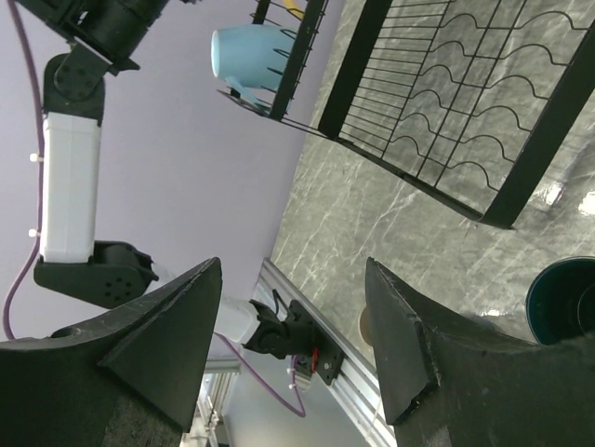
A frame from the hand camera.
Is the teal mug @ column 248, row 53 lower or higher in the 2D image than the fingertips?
Higher.

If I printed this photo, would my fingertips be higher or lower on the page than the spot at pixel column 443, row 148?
Lower.

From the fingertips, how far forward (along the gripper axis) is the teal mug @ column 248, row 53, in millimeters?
366 mm.

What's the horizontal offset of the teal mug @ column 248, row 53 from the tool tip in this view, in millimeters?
Left 67 mm.

